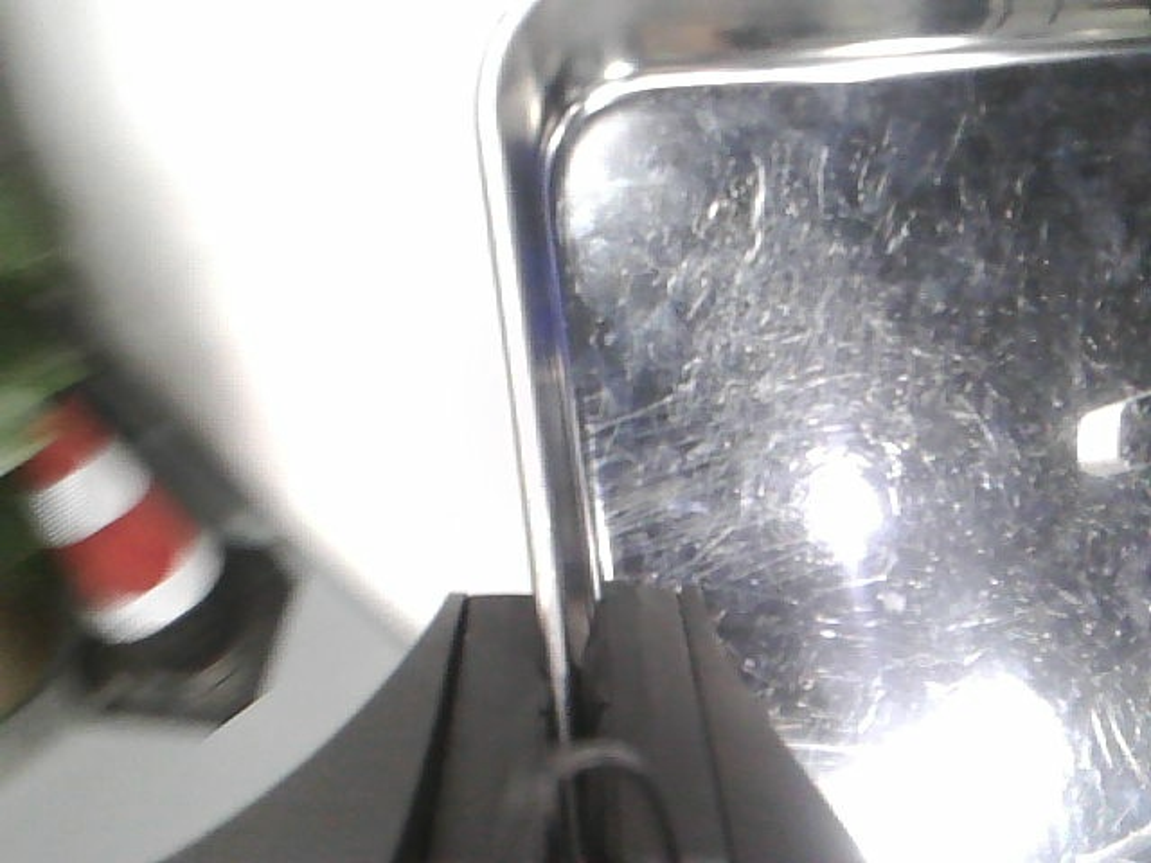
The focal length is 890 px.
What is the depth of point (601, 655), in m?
0.094
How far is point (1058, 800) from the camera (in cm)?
17.6
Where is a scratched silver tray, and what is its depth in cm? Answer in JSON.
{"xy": [824, 247], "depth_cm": 18.2}
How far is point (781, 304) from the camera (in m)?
0.182
